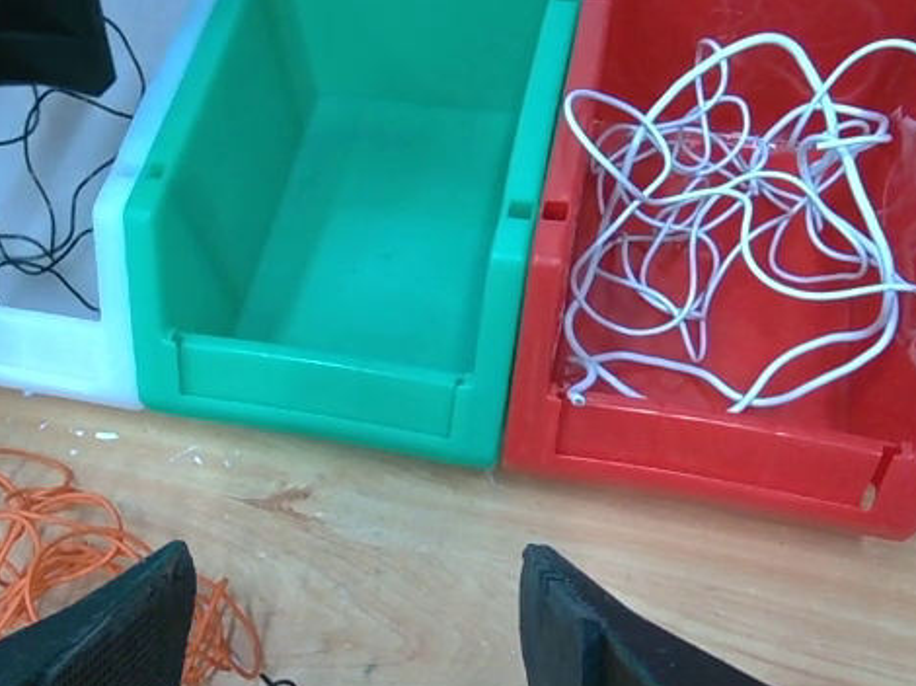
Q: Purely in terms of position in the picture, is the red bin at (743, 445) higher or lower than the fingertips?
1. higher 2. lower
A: 1. higher
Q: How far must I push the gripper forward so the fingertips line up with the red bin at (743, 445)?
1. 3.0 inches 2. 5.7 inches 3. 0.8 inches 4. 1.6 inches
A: 1. 3.0 inches
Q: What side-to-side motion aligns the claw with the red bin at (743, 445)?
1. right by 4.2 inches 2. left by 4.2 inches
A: 1. right by 4.2 inches
